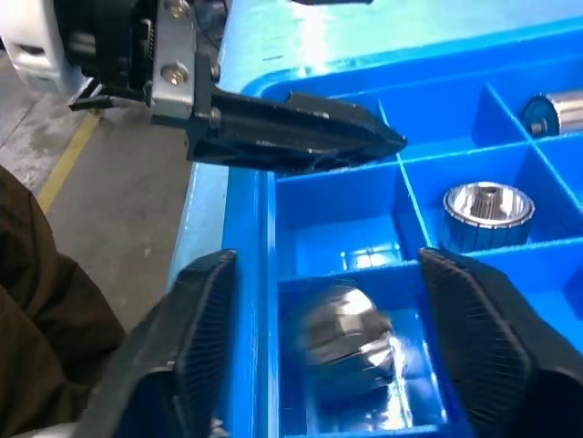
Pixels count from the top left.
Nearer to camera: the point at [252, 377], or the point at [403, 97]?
point at [252, 377]
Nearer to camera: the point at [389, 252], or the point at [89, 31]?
point at [89, 31]
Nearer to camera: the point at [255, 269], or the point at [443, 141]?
point at [255, 269]
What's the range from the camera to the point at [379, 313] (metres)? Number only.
0.117
